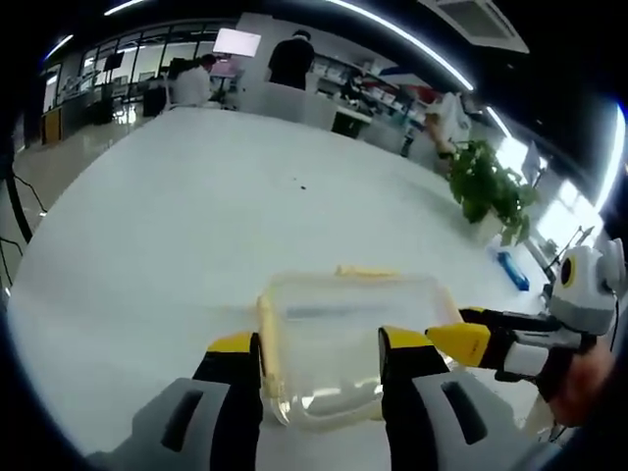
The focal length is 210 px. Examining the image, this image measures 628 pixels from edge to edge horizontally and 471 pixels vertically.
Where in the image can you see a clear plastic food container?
(342, 330)

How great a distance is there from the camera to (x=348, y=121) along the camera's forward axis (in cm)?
278.5

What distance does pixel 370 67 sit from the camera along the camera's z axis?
11.584 ft

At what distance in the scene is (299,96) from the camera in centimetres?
77.8

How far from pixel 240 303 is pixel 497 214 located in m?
0.681

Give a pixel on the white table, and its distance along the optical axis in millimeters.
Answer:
[186, 207], 245 millimeters

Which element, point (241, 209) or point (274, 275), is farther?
point (241, 209)

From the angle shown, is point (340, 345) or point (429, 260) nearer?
point (340, 345)

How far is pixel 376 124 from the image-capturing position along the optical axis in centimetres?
218.9

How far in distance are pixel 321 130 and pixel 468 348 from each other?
3.117 feet

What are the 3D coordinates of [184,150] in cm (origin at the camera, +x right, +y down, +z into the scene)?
(-29.7, -18.4, 35.8)

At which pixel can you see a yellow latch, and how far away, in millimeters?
[263, 343], 93 millimeters

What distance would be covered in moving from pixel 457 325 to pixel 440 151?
1343 mm

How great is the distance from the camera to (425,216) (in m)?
0.502

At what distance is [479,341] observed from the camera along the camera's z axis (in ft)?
0.302

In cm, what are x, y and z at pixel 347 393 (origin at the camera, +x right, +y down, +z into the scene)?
(2.2, 12.9, 13.1)

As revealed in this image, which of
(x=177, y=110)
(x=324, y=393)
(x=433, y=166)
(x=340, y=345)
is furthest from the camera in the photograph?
(x=433, y=166)

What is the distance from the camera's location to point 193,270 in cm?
18.6

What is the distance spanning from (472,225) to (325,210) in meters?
0.507

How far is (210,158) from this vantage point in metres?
0.362

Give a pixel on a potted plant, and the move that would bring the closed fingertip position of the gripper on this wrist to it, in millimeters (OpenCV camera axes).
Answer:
(486,185), offset (486, -192, 326)
